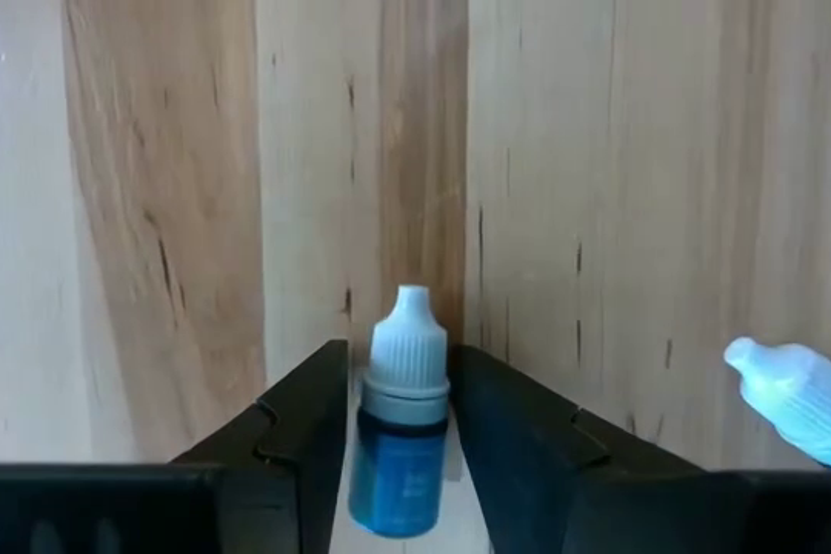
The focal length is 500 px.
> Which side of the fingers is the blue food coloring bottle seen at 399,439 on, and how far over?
Left: 0.4 centimeters
